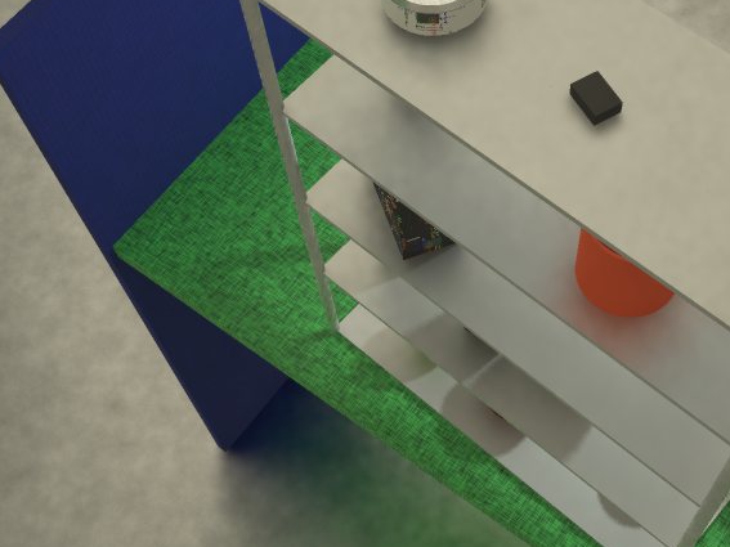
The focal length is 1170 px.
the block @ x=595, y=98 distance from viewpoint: 85.4 cm
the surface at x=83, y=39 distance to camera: 133.8 cm
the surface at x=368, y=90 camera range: 109.0 cm
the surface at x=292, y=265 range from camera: 157.7 cm
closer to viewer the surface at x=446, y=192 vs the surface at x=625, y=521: The surface at x=446, y=192
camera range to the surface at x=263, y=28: 98.8 cm
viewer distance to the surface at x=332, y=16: 92.6 cm
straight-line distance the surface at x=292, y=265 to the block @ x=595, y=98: 77.8 cm
